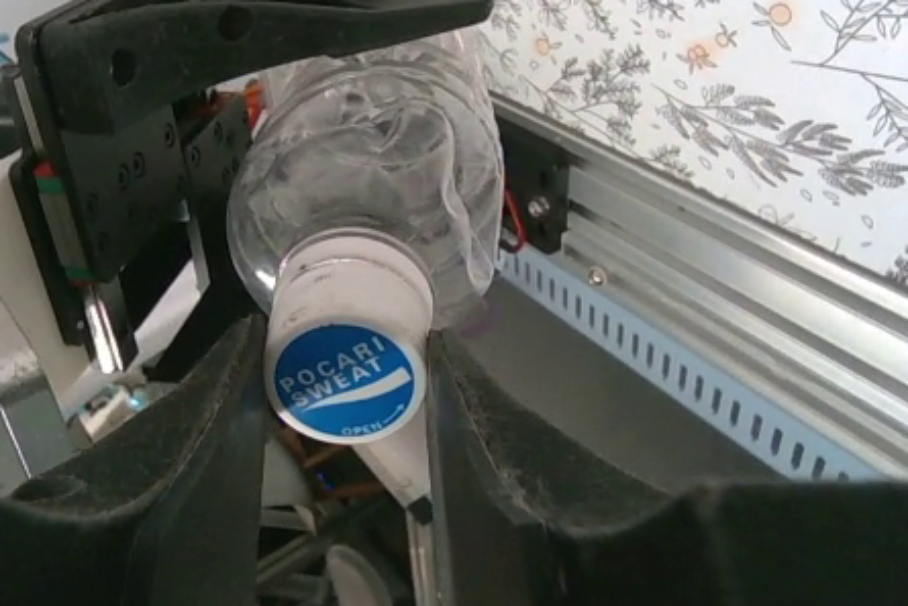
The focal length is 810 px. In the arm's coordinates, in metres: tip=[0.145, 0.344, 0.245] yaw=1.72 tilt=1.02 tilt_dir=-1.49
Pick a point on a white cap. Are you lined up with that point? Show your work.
White cap: pixel (351, 296)
Going straight down, the gripper lands at: (425, 299)
Error right in the image ≈ 0.002 m
Error up in the image ≈ 0.016 m
Image right, in the arm's axes = (cos(yaw), sin(yaw)) = (cos(1.72), sin(1.72)) = (-0.149, 0.989)
Image up, in the arm's axes = (-sin(yaw), cos(yaw)) = (-0.989, -0.149)
Move = error right × image right + error up × image up = 0.002 × (-0.149, 0.989) + 0.016 × (-0.989, -0.149) = (-0.016, 0.000) m
Goal = tip + move = (0.145, 0.344) + (-0.016, 0.000) = (0.129, 0.344) m
Distance to move = √((-0.016)² + 0.000²) = 0.016 m
Lined up (within 0.02 m)? 0.016 < 0.02, so yes
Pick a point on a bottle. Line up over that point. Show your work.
Bottle: pixel (366, 196)
Going straight down, the gripper lands at: (425, 299)
Error right in the image ≈ -0.027 m
Error up in the image ≈ 0.005 m
Image right, in the arm's axes = (cos(yaw), sin(yaw)) = (cos(1.72), sin(1.72)) = (-0.149, 0.989)
Image up, in the arm's axes = (-sin(yaw), cos(yaw)) = (-0.989, -0.149)
Move = error right × image right + error up × image up = -0.027 × (-0.149, 0.989) + 0.005 × (-0.989, -0.149) = (-0.001, -0.027) m
Goal = tip + move = (0.145, 0.344) + (-0.001, -0.027) = (0.144, 0.317) m
Distance to move = √((-0.001)² + (-0.027)²) = 0.027 m
Lined up before moving (within 0.02 m)? 0.027 ≥ 0.02, so no
